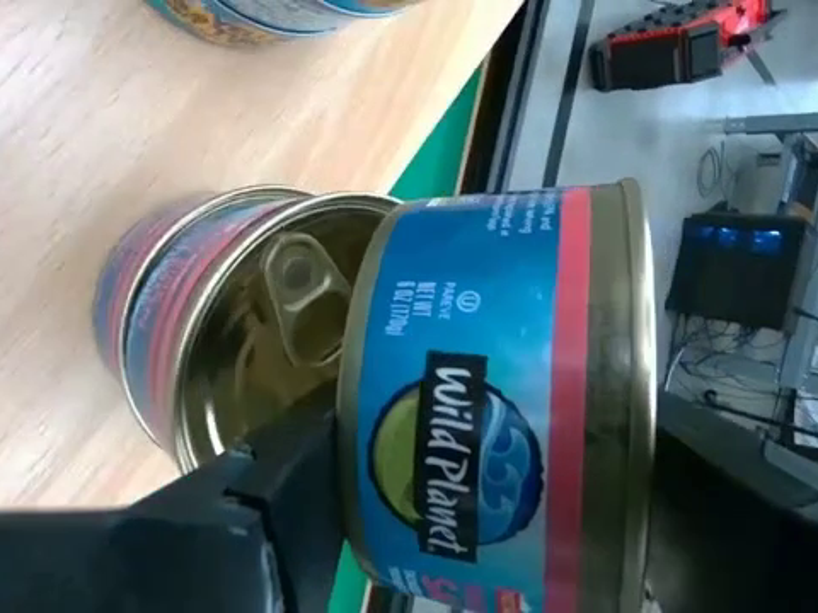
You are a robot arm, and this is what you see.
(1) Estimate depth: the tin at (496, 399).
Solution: 0.080m.
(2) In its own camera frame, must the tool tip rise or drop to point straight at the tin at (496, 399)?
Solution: Up.
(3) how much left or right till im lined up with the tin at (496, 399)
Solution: Right by 0.001m.
